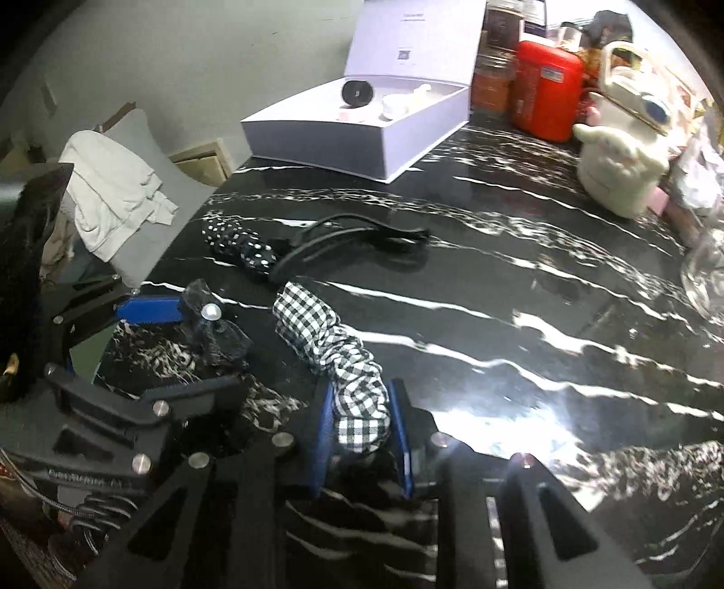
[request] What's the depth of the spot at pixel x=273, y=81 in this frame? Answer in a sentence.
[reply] I'd say 504 mm.
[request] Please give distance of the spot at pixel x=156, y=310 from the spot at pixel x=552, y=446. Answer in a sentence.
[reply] It comes to 245 mm.
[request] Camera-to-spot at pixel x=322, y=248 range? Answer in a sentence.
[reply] It's 197 mm away.
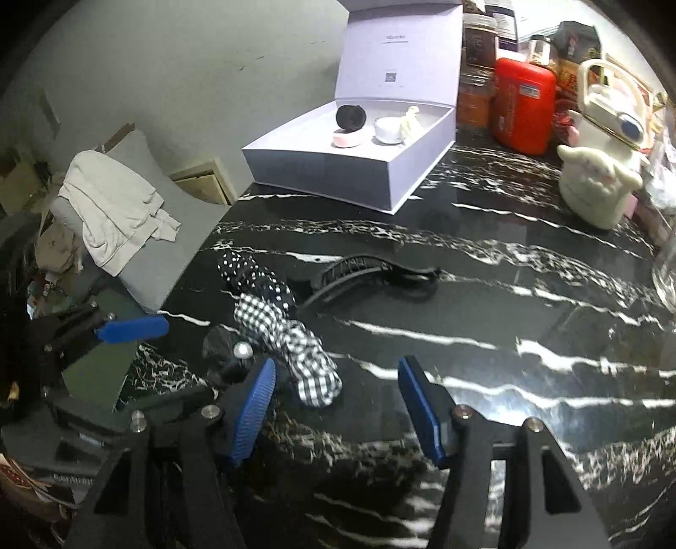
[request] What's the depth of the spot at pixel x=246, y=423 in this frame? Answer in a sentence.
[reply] I'd say 77 mm.
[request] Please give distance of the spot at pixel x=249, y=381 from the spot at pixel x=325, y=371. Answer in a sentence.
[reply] It comes to 51 mm.
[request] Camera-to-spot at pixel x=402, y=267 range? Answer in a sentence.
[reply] It's 177 mm away.
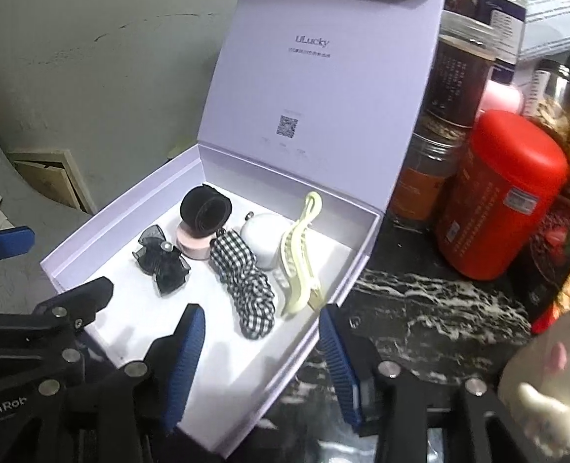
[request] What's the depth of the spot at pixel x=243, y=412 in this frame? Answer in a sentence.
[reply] I'd say 193 mm.
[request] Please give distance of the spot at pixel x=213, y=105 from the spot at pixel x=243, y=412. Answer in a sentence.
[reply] It comes to 301 mm.
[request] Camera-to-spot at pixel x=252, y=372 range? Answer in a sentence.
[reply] It's 214 mm away.
